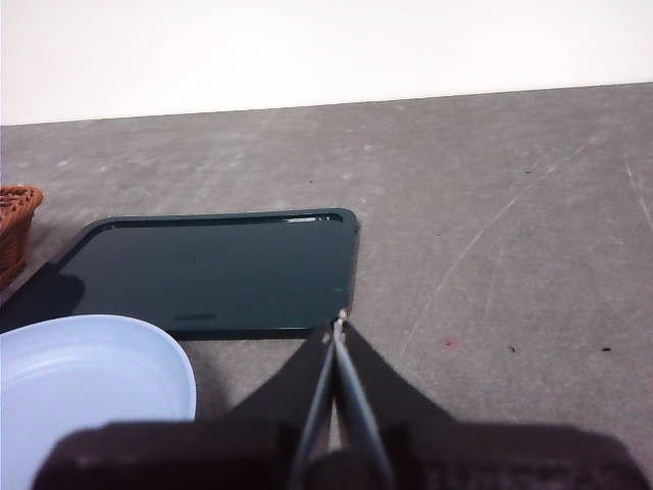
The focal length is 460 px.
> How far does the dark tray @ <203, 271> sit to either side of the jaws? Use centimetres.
10.5 centimetres left.
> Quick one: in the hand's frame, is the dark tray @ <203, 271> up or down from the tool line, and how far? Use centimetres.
Move the gripper 8.1 centimetres down.
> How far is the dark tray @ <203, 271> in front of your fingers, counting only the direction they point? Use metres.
Looks like 0.229 metres.
